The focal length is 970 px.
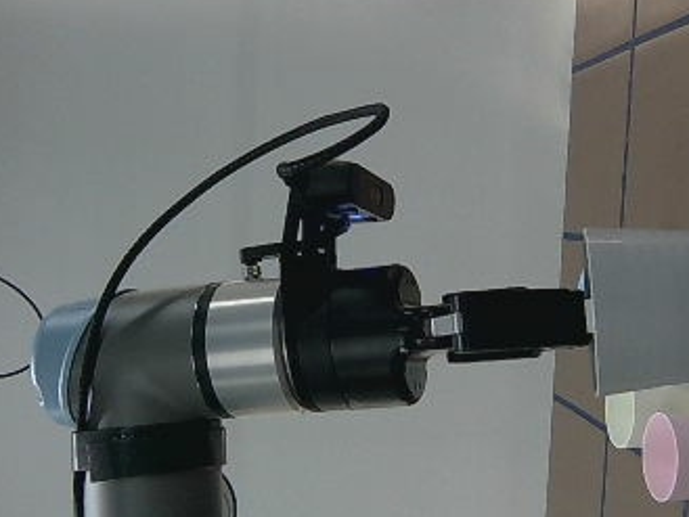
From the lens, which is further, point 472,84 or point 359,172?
point 472,84

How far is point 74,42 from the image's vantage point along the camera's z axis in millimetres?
1988

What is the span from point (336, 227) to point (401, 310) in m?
0.069

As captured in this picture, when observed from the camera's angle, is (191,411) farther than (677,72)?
No

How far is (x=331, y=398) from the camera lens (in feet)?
1.432

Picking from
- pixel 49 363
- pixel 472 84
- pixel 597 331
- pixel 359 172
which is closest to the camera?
pixel 597 331

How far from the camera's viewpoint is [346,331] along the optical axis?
0.425 m

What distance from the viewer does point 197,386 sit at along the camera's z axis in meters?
0.463

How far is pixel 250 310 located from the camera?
453 mm

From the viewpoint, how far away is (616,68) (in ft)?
4.056

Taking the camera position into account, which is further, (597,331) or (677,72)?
(677,72)

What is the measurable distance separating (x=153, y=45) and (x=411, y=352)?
5.574 ft

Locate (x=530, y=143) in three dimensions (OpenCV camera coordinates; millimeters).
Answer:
(391, -241, 2046)

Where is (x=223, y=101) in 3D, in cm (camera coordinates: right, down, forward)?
(-24.9, -32.2, 201.4)

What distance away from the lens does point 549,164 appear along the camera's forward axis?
2.048m

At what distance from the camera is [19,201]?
6.587ft

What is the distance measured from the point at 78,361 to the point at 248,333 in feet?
0.332

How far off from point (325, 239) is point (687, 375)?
0.581 ft

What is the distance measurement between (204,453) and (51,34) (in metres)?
1.672

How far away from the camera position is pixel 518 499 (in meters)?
2.086

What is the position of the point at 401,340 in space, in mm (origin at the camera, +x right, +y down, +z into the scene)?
(24, 35, 416)

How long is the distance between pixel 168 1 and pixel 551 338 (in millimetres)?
1750

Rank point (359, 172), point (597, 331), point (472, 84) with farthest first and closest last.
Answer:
point (472, 84) → point (359, 172) → point (597, 331)
